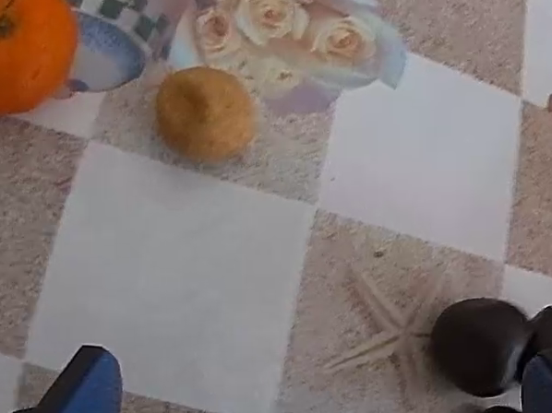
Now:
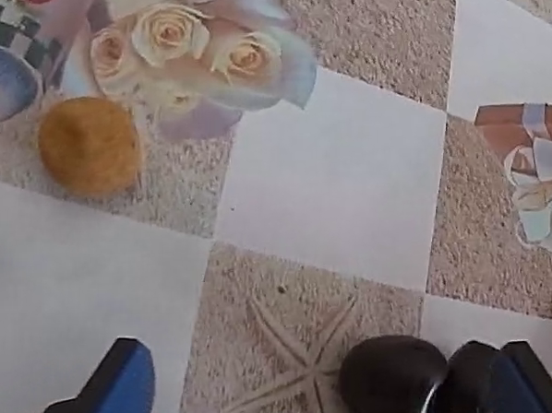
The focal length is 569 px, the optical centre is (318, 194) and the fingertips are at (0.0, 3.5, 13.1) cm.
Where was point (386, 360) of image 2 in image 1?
[472, 323]
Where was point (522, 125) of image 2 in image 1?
out of view
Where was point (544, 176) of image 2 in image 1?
out of view
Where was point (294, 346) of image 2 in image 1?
[389, 308]
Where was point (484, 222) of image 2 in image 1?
out of view
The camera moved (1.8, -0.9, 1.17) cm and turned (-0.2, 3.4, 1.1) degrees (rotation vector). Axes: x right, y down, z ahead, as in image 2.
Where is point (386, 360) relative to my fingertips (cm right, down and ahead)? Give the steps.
Match in image 1: (472, 323)
Lens distortion: too large to triangulate
Depth: about 13.7 cm
Right of the camera: about 1.7 cm
Down from the camera: about 4.2 cm
From the fingertips = (right, down, depth) - fingertips = (1.7, 4.2, 13.7) - (0.0, 3.5, 13.1) = (1.7, 0.7, 0.6) cm
Between the fingers? yes
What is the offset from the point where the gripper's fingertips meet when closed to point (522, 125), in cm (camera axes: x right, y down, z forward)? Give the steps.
Match in image 1: out of view, so can't triangulate
Depth: about 19.9 cm
Right of the camera: about 7.5 cm
Down from the camera: about -2.5 cm
From the fingertips = (right, down, depth) - fingertips = (7.5, -2.5, 19.9) - (0.0, 3.5, 13.1) = (7.5, -6.0, 6.8) cm
Between the fingers? no
